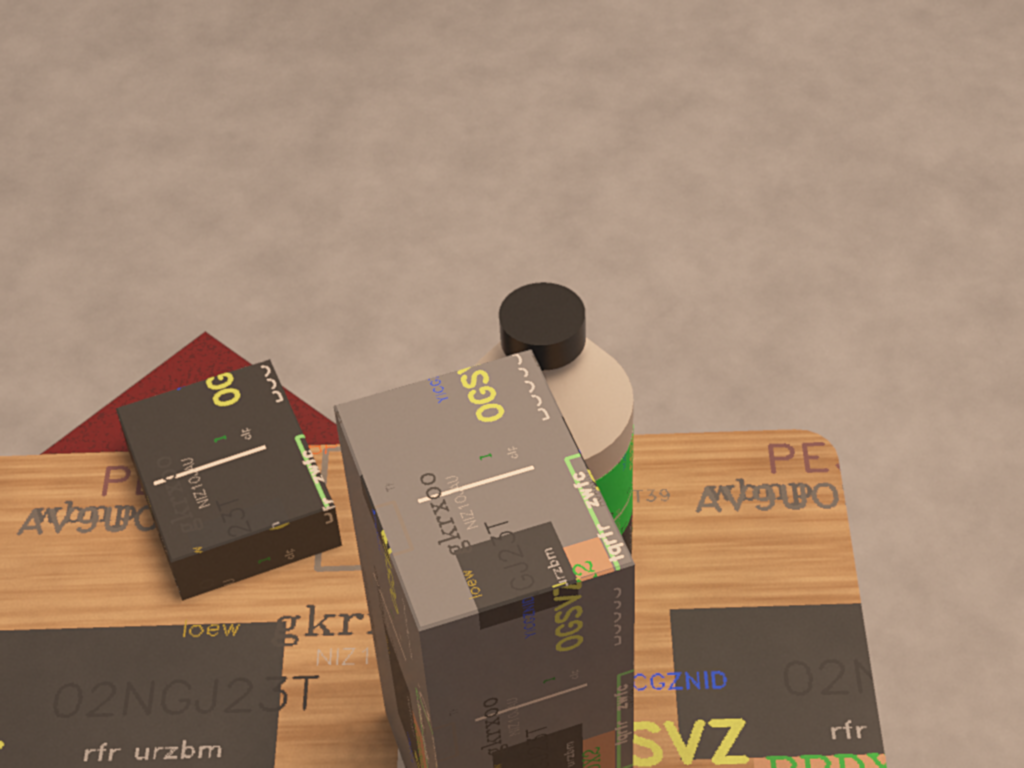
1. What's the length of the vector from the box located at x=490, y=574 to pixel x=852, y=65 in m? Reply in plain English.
That's roughly 1.63m.
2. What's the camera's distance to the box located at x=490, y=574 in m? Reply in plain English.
Approximately 0.55m.
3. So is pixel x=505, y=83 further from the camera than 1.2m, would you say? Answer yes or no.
yes
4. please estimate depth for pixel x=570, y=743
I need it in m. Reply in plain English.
Looks like 0.62m.
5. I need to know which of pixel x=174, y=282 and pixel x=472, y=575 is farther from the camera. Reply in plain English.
pixel x=174, y=282
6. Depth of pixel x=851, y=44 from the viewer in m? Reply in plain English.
2.12m, roughly.
